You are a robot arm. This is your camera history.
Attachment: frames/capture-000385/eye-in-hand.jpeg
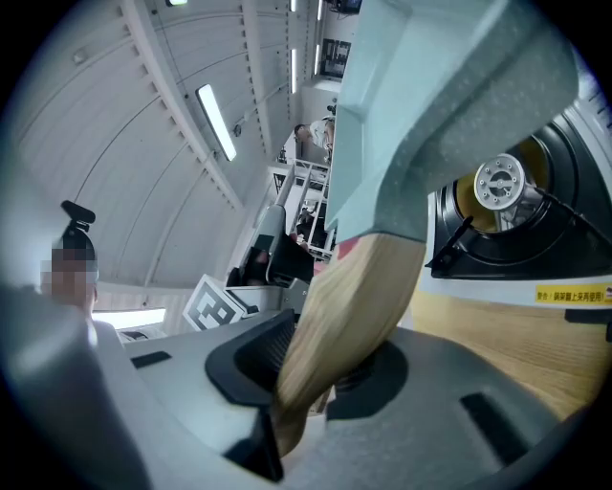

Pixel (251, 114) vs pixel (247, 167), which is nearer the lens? Pixel (251, 114).
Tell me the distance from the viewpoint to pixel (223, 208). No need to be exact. ~2.8 meters.
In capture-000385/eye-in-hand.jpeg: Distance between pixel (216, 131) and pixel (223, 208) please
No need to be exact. ~1.6 meters.
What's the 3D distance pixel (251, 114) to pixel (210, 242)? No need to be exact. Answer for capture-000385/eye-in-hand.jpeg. ~2.9 meters.
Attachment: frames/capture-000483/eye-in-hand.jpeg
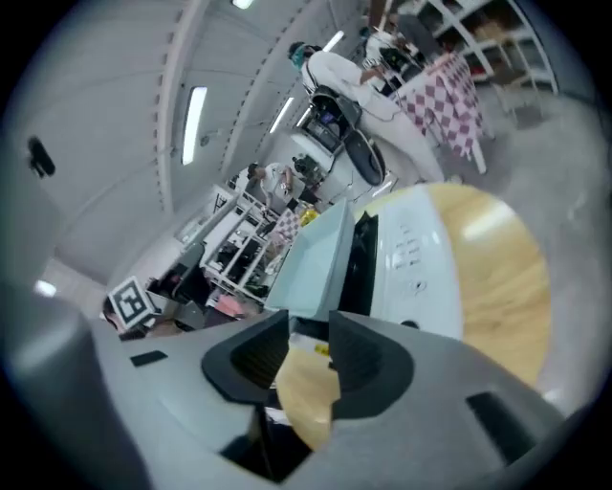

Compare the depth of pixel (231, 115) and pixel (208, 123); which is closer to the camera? Pixel (208, 123).
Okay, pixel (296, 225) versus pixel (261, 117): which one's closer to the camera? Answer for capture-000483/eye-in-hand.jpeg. Pixel (296, 225).
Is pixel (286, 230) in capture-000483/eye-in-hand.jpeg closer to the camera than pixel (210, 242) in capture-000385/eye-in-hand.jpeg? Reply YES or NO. YES.
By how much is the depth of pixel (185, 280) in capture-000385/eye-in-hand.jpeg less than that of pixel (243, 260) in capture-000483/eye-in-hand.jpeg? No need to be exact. 1.1 meters.
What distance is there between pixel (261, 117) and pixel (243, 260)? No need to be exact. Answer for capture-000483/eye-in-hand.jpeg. ~4.0 meters.
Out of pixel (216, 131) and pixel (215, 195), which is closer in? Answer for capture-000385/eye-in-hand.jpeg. Pixel (216, 131).
